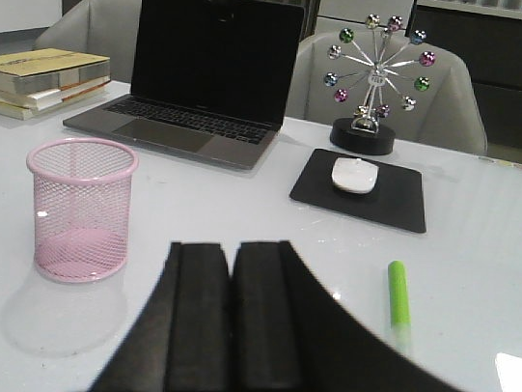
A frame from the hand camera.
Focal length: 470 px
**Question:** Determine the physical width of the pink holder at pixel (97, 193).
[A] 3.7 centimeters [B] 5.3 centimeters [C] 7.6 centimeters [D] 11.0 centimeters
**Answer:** C

